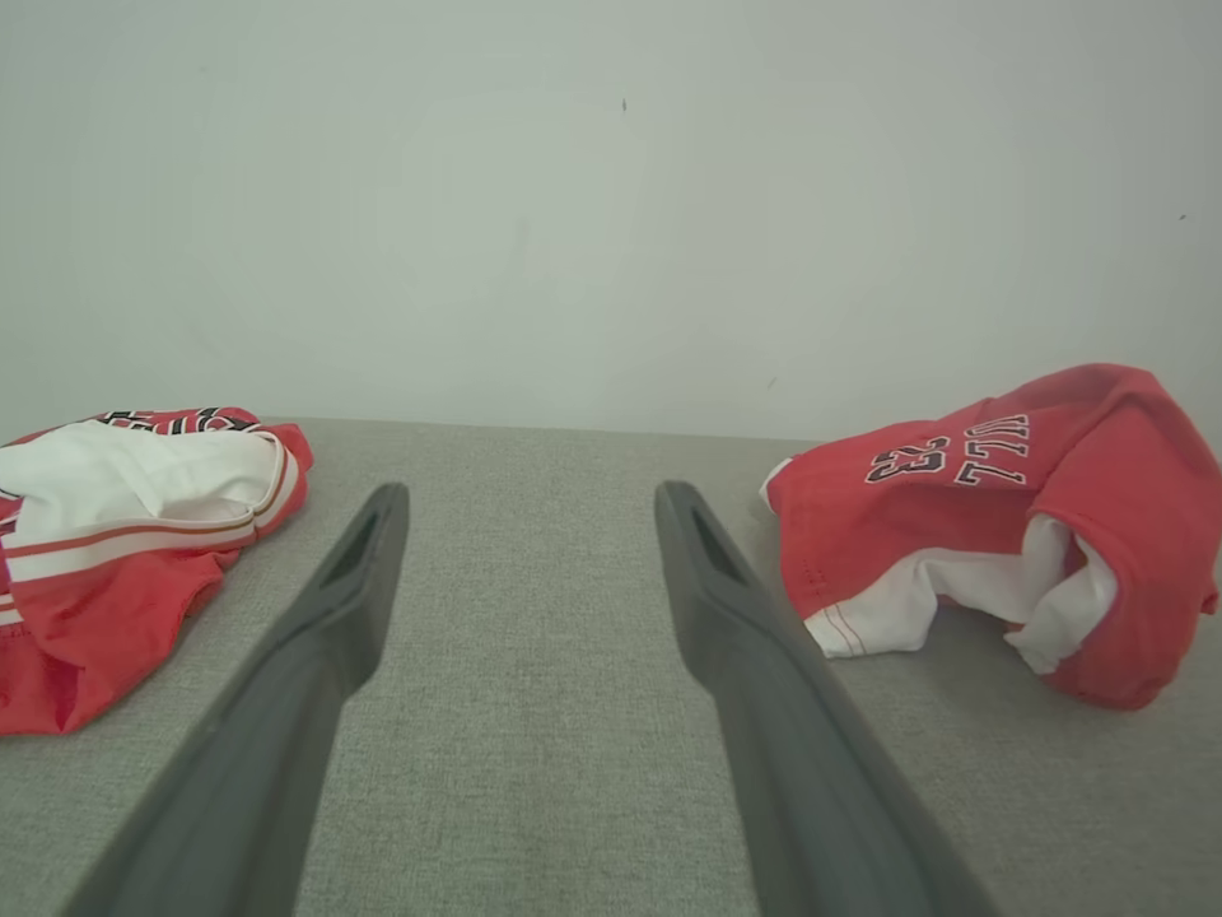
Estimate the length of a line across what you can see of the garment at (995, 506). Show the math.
Real size: about 12.6 cm
Opposite edges: (965, 408), (1051, 684)
Apparent size = sqrt((1051 - 965)^2 + (684 - 408)^2) = 289 px
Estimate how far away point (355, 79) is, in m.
0.527
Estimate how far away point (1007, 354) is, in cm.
64.0
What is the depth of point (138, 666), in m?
0.241
